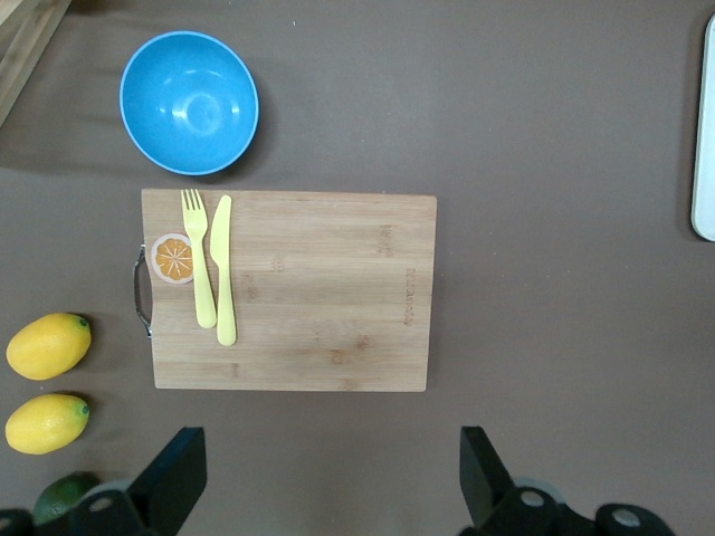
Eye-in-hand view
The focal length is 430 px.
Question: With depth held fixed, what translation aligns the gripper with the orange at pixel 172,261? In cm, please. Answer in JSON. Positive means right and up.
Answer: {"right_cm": -20.2, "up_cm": 4.6}

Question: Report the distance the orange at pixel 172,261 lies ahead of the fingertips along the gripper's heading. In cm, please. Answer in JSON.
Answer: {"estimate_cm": 32.6}

